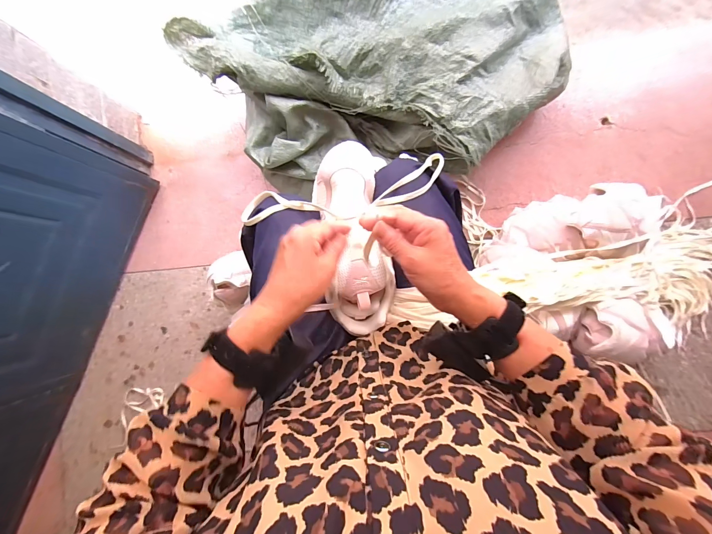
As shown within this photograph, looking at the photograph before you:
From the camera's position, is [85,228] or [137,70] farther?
[137,70]

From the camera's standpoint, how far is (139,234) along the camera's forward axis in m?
0.943

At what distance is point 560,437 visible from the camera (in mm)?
258

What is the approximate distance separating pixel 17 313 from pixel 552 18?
1.374m

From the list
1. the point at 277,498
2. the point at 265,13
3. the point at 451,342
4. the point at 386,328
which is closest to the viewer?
the point at 277,498

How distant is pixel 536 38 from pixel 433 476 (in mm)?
919

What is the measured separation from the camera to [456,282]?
0.916 feet

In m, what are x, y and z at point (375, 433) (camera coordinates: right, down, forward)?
(0.015, 0.129, 0.246)

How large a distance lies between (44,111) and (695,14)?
5.588 ft

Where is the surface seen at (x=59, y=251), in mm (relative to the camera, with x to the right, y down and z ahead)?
(-692, -37, 740)

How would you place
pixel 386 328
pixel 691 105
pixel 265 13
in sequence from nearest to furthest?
pixel 386 328
pixel 265 13
pixel 691 105

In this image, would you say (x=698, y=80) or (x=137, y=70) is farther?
(x=137, y=70)

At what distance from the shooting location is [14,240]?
2.113 ft

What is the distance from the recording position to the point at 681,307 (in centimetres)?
80.6

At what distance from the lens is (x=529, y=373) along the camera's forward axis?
0.896ft

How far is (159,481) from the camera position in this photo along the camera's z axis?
0.235 m

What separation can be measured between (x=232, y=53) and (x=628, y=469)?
882 mm

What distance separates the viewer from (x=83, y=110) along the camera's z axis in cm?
79.6

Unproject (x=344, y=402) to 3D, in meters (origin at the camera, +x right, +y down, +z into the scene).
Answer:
(-0.011, 0.134, 0.314)

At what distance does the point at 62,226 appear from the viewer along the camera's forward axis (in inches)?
28.61

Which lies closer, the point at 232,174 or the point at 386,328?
the point at 386,328

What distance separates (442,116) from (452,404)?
59.0cm

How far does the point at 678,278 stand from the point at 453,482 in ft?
3.237
